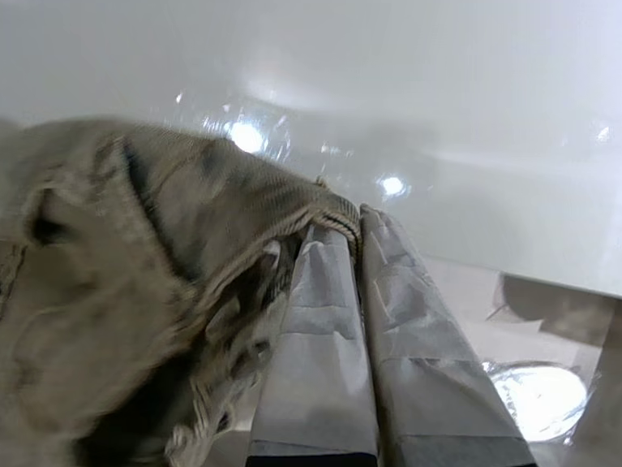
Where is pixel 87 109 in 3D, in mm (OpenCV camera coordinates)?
(-122, -67, 285)

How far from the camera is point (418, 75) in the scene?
1.199 feet

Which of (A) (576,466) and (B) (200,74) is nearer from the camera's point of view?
(B) (200,74)

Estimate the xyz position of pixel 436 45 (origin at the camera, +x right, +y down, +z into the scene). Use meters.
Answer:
(0.086, -0.129, 0.366)

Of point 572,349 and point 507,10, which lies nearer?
point 507,10

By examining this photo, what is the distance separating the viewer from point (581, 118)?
0.43 meters

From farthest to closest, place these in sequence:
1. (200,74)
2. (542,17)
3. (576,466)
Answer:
(576,466) → (542,17) → (200,74)

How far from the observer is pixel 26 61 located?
270mm

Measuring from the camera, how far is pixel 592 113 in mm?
437

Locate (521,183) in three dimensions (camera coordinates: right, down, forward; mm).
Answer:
(169, -40, 423)

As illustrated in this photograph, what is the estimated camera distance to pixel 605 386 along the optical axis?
809 millimetres

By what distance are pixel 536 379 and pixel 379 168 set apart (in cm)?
53.2

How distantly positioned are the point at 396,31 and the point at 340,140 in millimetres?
80

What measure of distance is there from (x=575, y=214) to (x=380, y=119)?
21.1 centimetres

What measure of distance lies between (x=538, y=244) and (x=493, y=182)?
0.08 m

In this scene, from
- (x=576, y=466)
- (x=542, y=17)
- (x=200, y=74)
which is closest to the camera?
(x=200, y=74)

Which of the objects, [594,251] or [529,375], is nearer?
[594,251]

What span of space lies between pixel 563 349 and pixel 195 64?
2.392 ft

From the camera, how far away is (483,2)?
0.37 meters

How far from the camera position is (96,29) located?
280mm

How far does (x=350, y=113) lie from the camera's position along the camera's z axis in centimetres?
35.1

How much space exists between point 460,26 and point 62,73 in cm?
26.0

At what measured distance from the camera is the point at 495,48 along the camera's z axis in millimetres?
387
